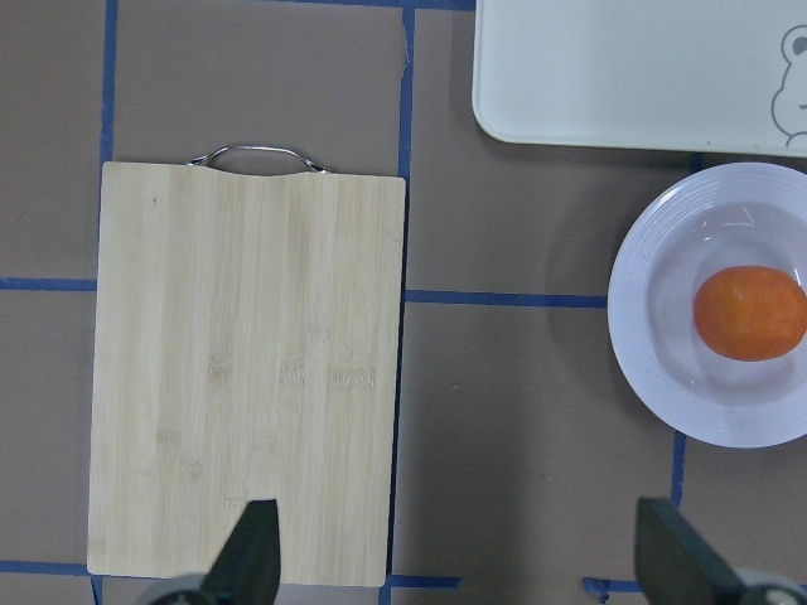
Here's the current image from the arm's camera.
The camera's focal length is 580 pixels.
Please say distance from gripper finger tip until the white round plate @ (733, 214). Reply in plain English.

About 0.408 metres straight-line.

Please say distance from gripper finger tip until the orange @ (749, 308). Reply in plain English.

About 0.349 metres straight-line.

